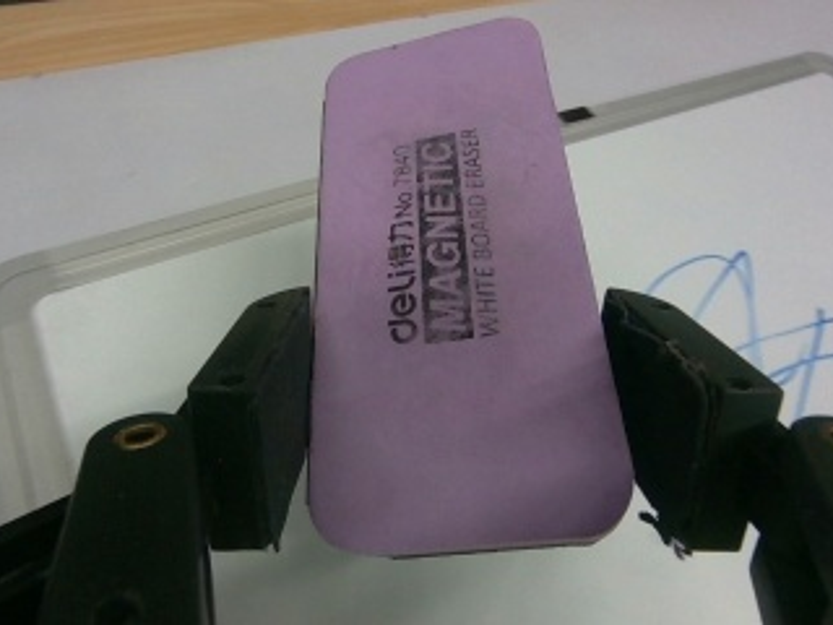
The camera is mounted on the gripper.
If this image were mirrored top-to-bottom, would the scribble then be to the left or right of the purple magnetic eraser? Answer: Right
Cutting a strip off one side of this photo to lose the scribble but keep the purple magnetic eraser, which side should I cut, left or right? Answer: Right
Measured horizontally, which side edge of the photo is a longer distance from the whiteboard @ (766, 194): right or left? Answer: Left
With the camera held level facing north, which way from centre lies the whiteboard @ (766, 194), east or west? Answer: East
